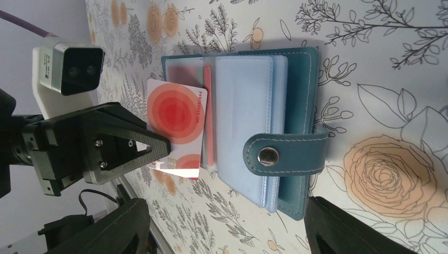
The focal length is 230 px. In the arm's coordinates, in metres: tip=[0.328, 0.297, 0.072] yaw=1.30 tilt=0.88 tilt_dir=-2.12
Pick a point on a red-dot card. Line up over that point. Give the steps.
Red-dot card: at (176, 101)
Where the gripper would land: (307, 172)
Error right in the image: about -0.106 m
Error up in the image: about 0.035 m
Image right, in the arm's axes = (cos(yaw), sin(yaw)) = (cos(1.30), sin(1.30)) = (0.267, 0.964)
Image up, in the arm's axes = (-sin(yaw), cos(yaw)) = (-0.964, 0.267)
Move = error right * image right + error up * image up = -0.106 * (0.267, 0.964) + 0.035 * (-0.964, 0.267) = (-0.062, -0.093) m
New position = tip + move = (0.328, 0.297) + (-0.062, -0.093) = (0.266, 0.204) m
Length of the move = sqrt((-0.062)^2 + (-0.093)^2) = 0.112 m
Lined up already (within 0.02 m)? 0.112 >= 0.02, so no
